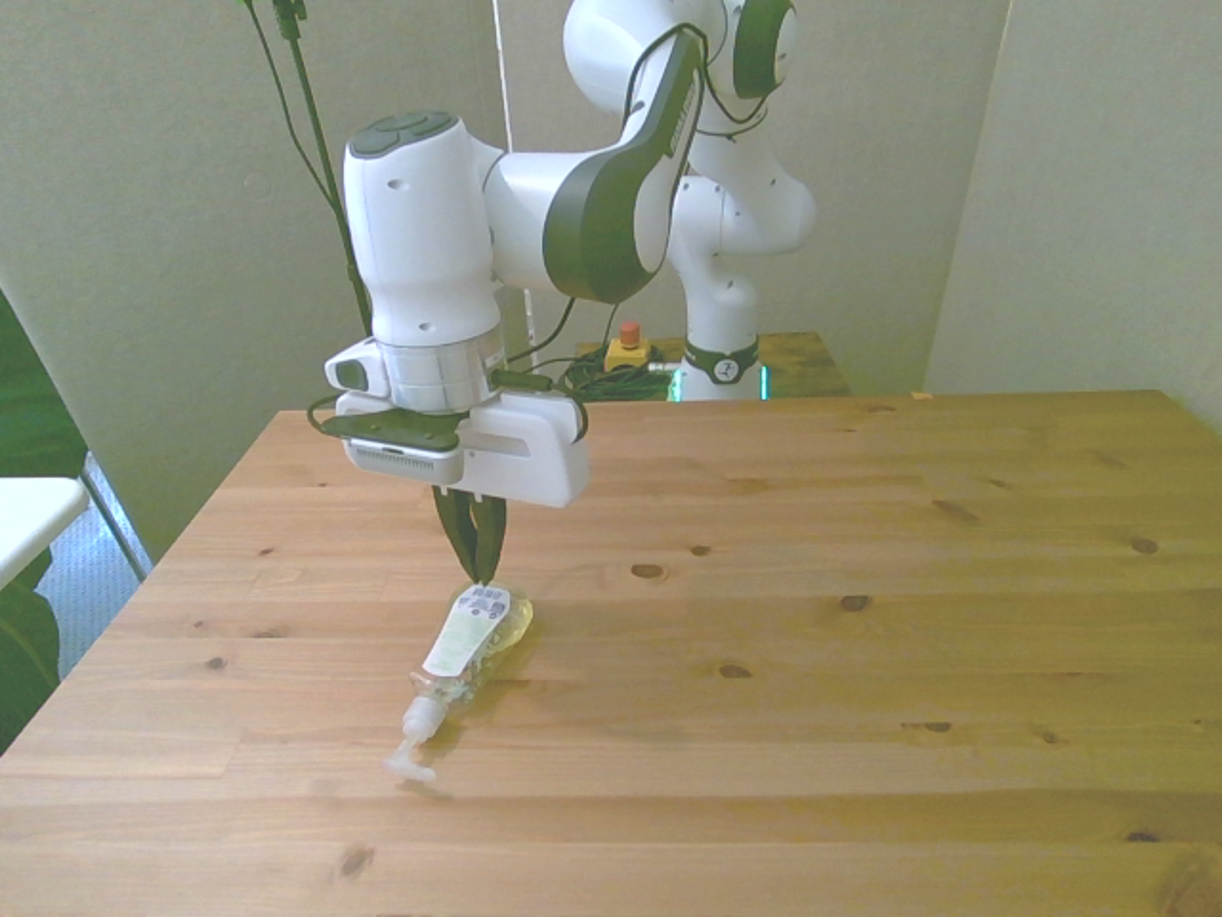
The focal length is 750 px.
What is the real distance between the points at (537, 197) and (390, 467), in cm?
23.5
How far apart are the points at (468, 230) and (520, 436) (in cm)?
13.9
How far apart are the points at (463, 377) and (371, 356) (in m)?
0.066
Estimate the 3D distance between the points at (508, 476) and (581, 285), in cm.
14.3
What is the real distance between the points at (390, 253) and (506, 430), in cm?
13.7
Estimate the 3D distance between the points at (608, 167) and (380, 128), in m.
0.138
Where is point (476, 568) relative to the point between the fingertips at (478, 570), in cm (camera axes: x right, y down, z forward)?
0.2, -0.4, -1.7
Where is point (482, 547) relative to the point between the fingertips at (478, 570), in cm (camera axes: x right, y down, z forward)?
0.8, -2.2, -2.7
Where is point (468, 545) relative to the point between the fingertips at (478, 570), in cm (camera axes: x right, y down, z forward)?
-0.3, -2.4, -2.7
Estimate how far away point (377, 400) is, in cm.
53.8
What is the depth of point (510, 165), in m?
0.509
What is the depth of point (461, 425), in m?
0.535
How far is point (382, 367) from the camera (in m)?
0.504
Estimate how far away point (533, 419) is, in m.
0.503
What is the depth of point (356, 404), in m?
0.562
